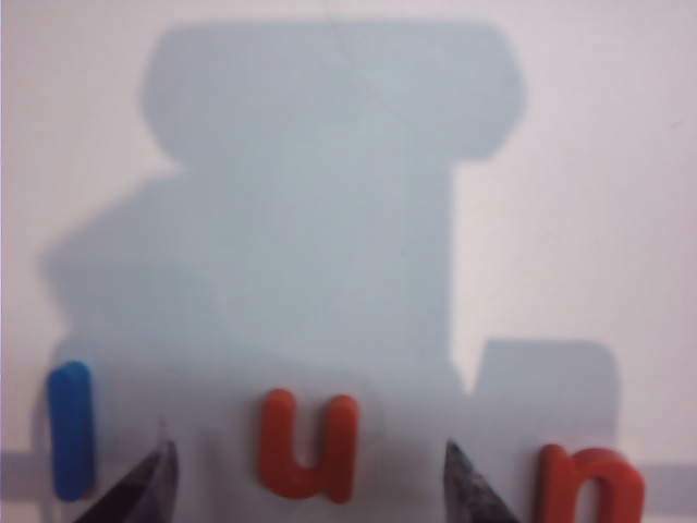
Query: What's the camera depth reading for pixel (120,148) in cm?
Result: Roughly 11.1 centimeters
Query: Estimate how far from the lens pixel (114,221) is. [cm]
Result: Roughly 11.2 centimeters
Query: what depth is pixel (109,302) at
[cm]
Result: Roughly 11.4 centimeters
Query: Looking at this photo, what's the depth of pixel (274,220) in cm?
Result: Roughly 11.1 centimeters
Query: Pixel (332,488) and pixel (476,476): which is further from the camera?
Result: Pixel (332,488)
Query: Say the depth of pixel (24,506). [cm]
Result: Roughly 12.0 centimeters
